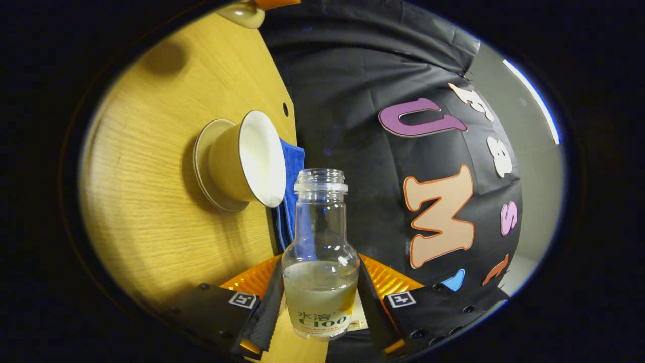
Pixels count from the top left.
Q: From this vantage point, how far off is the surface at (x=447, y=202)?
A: about 436 mm
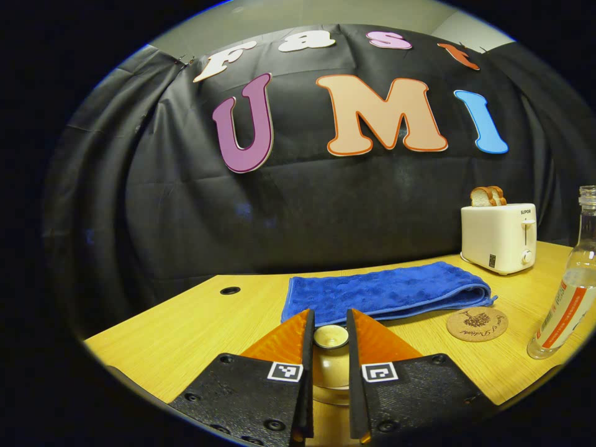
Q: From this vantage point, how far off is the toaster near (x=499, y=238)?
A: about 228 mm
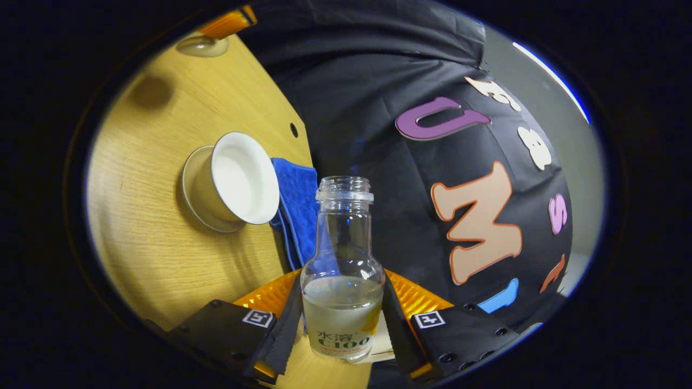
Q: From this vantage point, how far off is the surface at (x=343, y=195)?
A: about 101 mm
